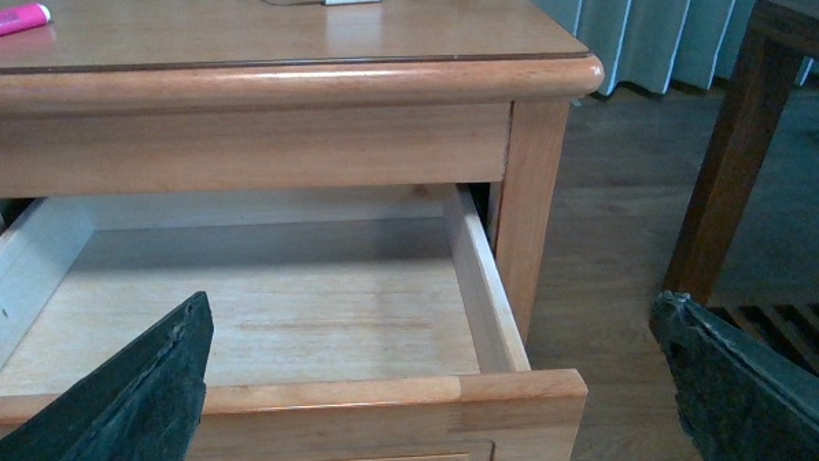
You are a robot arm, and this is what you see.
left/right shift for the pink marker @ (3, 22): Left 27.9 cm.
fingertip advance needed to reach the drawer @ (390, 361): 19.1 cm.
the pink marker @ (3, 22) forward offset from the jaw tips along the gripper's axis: 31.5 cm.
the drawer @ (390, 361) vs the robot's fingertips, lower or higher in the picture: Lower.
